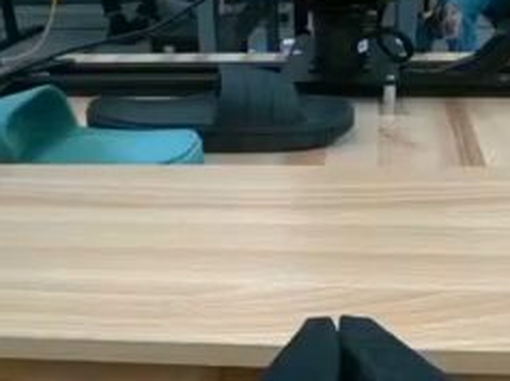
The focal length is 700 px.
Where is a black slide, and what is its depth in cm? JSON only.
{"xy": [252, 119], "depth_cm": 61.0}
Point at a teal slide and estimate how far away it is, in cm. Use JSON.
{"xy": [31, 130], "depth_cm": 56.7}
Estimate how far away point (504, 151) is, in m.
0.613
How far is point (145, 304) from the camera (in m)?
0.331
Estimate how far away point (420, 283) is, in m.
0.342
